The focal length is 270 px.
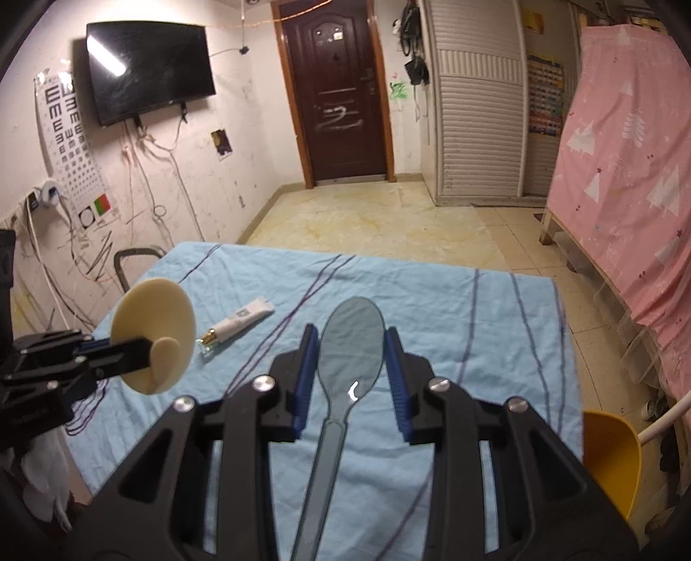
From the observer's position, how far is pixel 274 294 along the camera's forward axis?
28.0 centimetres

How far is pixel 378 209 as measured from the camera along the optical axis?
6.684 ft

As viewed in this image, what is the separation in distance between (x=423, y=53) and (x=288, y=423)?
2024 millimetres

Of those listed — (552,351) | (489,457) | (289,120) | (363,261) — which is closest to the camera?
(489,457)

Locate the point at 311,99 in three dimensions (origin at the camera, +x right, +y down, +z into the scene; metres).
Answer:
(-0.361, -1.598, 2.062)

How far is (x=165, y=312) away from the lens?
127 mm

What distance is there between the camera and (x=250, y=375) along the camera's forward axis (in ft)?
0.66

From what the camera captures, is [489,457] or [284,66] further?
[284,66]

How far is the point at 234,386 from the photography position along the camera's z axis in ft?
0.64

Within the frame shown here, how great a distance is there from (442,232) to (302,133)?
1596 mm

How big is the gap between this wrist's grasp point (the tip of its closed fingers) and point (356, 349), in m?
0.01

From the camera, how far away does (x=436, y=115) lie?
1.53m

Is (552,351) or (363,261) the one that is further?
(363,261)

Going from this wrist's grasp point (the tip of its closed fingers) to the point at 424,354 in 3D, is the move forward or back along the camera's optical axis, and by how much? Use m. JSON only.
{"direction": "forward", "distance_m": 0.070}

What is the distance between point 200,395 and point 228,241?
1.69m

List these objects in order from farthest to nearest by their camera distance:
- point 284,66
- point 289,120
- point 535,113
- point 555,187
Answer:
point 289,120 > point 284,66 > point 535,113 > point 555,187

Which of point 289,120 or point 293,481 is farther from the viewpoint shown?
point 289,120

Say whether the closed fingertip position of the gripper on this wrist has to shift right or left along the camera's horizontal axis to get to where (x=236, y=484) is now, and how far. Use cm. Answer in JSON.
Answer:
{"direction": "left", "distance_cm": 2.6}

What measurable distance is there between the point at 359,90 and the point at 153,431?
2.58m

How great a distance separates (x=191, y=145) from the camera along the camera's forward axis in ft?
4.03

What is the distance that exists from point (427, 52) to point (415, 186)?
1252mm

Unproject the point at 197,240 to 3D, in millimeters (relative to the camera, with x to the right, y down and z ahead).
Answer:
(-882, -183, 1350)

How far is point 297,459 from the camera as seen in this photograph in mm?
144

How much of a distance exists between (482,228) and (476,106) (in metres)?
0.88

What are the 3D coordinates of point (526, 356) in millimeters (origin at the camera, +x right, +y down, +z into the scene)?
(145, 70, 176)

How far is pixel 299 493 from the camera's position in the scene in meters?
0.12

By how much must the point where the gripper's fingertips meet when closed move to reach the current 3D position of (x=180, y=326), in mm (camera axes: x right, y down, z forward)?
(-103, -4, 6)
